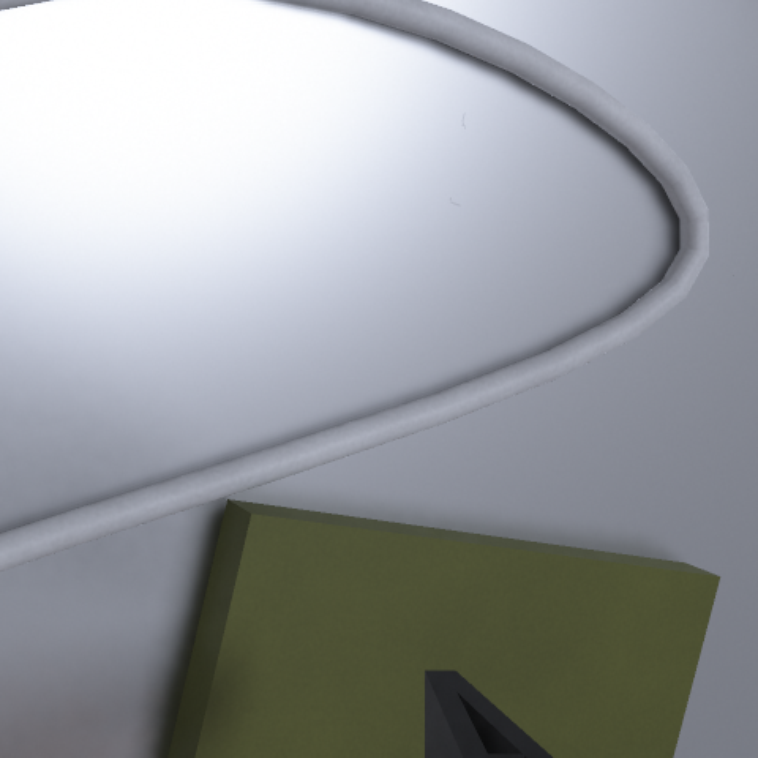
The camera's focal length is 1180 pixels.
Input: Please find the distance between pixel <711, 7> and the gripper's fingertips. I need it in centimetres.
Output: That's about 16 centimetres.
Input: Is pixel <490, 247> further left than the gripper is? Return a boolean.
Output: False
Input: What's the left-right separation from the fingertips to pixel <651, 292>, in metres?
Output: My estimate is 0.08 metres to the right.
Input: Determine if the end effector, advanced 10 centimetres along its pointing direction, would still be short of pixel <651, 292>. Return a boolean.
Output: False
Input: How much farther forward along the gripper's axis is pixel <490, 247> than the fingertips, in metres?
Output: About 0.06 metres along the axis.
